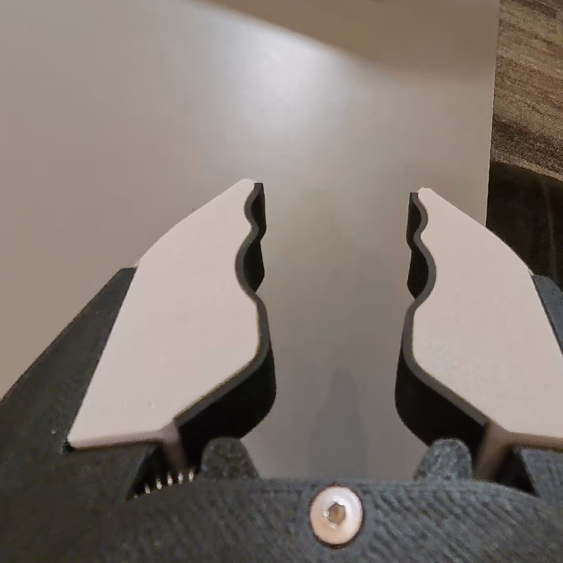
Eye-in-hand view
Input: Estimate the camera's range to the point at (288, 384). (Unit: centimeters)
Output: 18.0cm
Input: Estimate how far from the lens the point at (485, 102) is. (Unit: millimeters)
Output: 262mm
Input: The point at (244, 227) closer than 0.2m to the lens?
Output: yes
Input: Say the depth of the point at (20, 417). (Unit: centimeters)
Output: 7.4cm
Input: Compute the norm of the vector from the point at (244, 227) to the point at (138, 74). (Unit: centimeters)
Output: 17.1cm
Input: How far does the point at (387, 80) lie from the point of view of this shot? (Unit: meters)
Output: 0.257m
